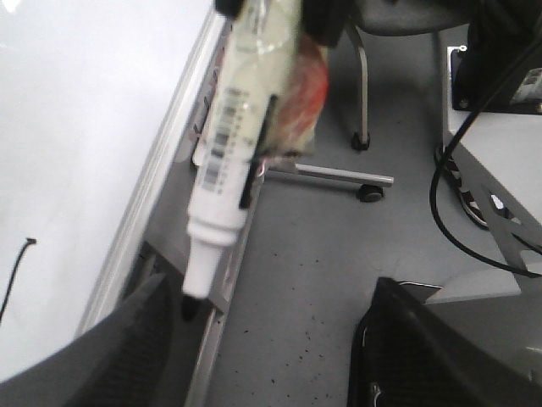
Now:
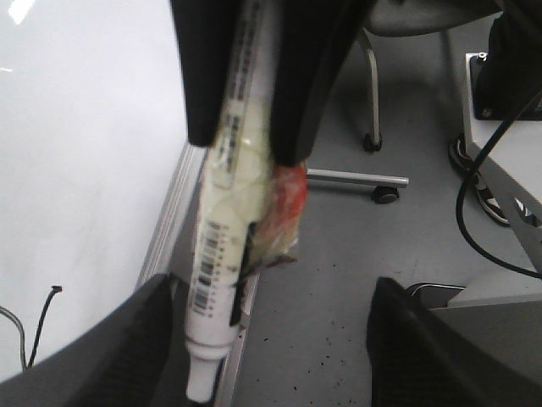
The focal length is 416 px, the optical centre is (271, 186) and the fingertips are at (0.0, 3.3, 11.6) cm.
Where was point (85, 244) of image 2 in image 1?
[62, 200]
